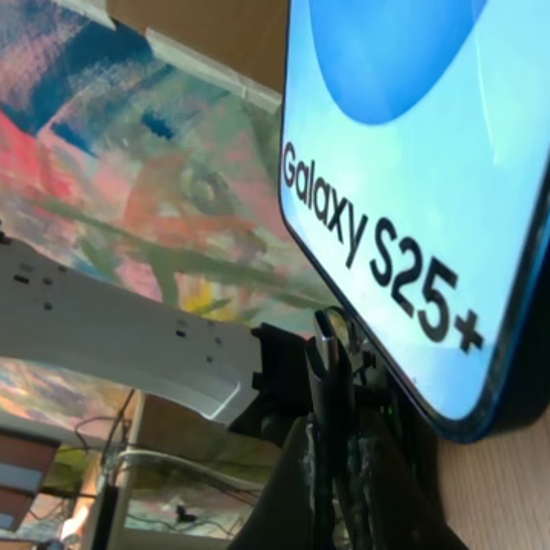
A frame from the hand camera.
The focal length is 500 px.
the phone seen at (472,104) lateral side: Right.
